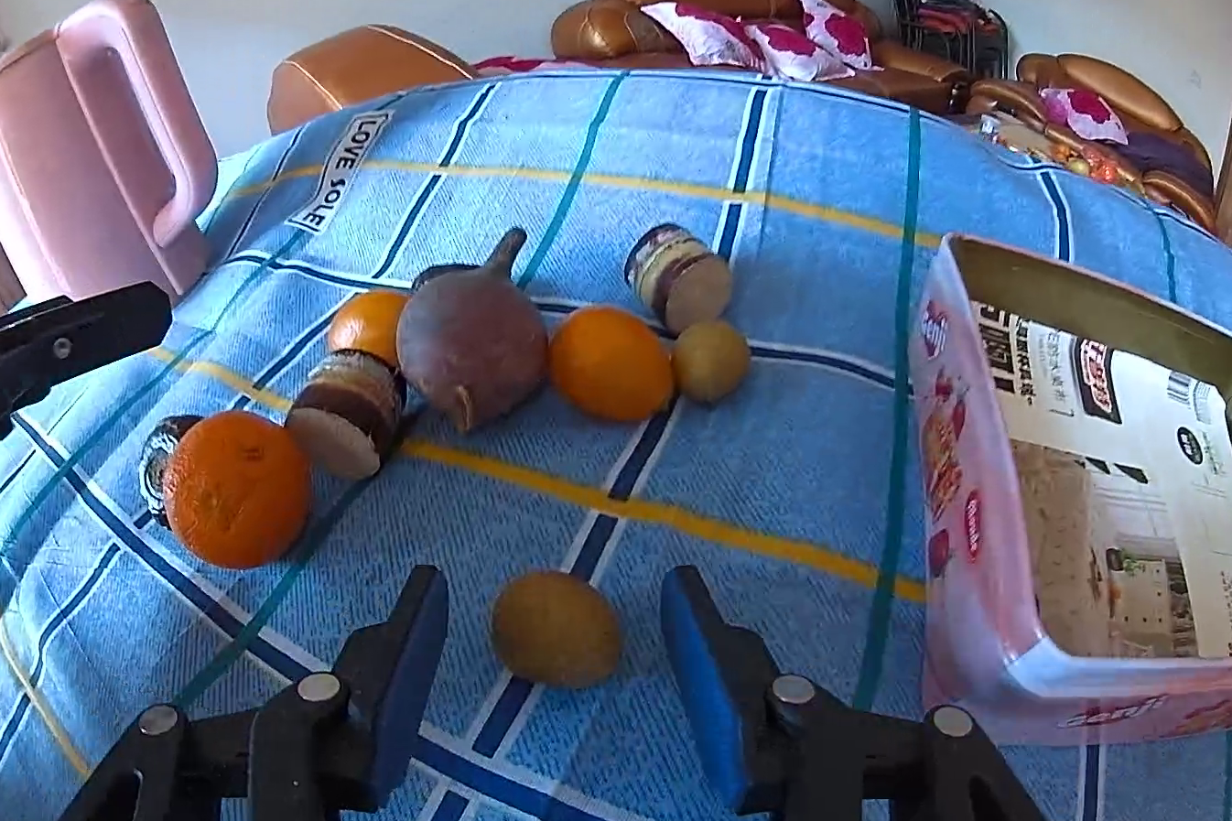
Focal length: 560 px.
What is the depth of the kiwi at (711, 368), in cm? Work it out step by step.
True size ≈ 2.5 cm
Endpoints: (706, 321), (716, 401)
Size in the image = √((716 - 706)² + (401 - 321)²) = 81 px
Distance = focal length · true size / size in the image = 560 · 2.5 / 81 = 17.3 cm
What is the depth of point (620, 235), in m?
0.235
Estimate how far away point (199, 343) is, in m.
0.247
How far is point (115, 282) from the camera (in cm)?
26.3
